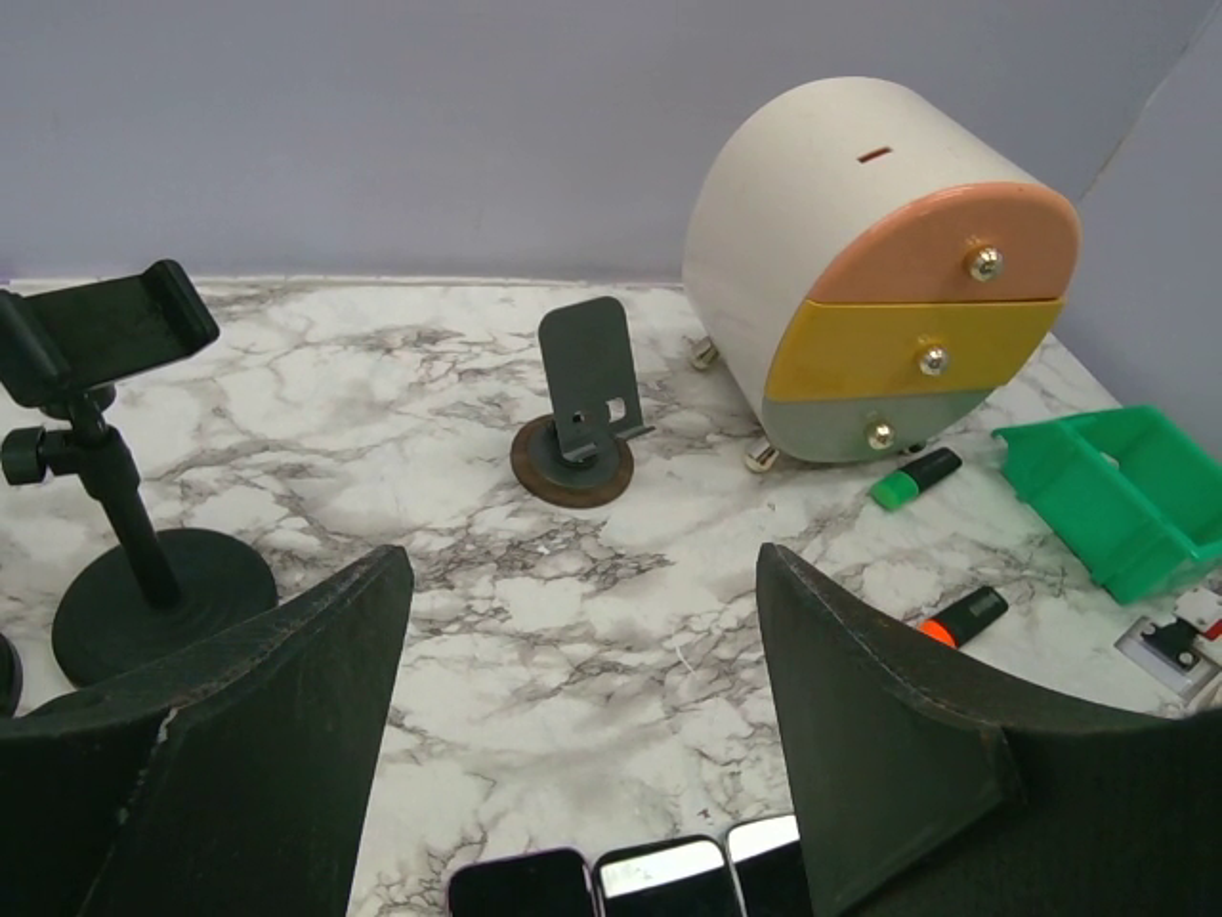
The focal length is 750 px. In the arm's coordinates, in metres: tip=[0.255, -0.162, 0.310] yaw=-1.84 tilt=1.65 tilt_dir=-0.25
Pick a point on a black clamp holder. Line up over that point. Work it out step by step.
Black clamp holder: at (167, 591)
Going straight down, the gripper lands: below the image
Error right in the image ~ -0.189 m
Error up in the image ~ 0.148 m
Image right, in the arm's axes = (cos(yaw), sin(yaw)) = (cos(-1.84), sin(-1.84)) = (-0.266, -0.964)
Image up, in the arm's axes = (-sin(yaw), cos(yaw)) = (0.964, -0.266)
Move = error right * image right + error up * image up = -0.189 * (-0.266, -0.964) + 0.148 * (0.964, -0.266) = (0.193, 0.143) m
Goal = tip + move = (0.255, -0.162) + (0.193, 0.143) = (0.448, -0.019) m
Length of the move = sqrt(0.193**2 + 0.143**2) = 0.240 m
Already lined up (within 0.02 m)? 0.240 >= 0.02, so no
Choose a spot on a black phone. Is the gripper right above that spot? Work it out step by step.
Black phone: at (766, 849)
Going straight down, the gripper lands: below the image
Error right in the image ~ 0.150 m
Error up in the image ~ 0.044 m
Image right, in the arm's axes = (cos(yaw), sin(yaw)) = (cos(-1.84), sin(-1.84)) = (-0.266, -0.964)
Image up, in the arm's axes = (-sin(yaw), cos(yaw)) = (0.964, -0.266)
Move = error right * image right + error up * image up = 0.150 * (-0.266, -0.964) + 0.044 * (0.964, -0.266) = (0.003, -0.156) m
Goal = tip + move = (0.255, -0.162) + (0.003, -0.156) = (0.258, -0.318) m
Length of the move = sqrt(0.003**2 + (-0.156)**2) = 0.156 m
Lined up (within 0.02 m)? 0.156 >= 0.02, so no
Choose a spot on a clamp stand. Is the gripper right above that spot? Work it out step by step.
Clamp stand: at (569, 457)
Going straight down, the gripper lands: below the image
Error right in the image ~ 0.024 m
Error up in the image ~ 0.269 m
Image right, in the arm's axes = (cos(yaw), sin(yaw)) = (cos(-1.84), sin(-1.84)) = (-0.266, -0.964)
Image up, in the arm's axes = (-sin(yaw), cos(yaw)) = (0.964, -0.266)
Move = error right * image right + error up * image up = 0.024 * (-0.266, -0.964) + 0.269 * (0.964, -0.266) = (0.253, -0.095) m
Goal = tip + move = (0.255, -0.162) + (0.253, -0.095) = (0.508, -0.257) m
Length of the move = sqrt(0.253**2 + (-0.095)**2) = 0.270 m
Lined up (within 0.02 m)? 0.270 >= 0.02, so no
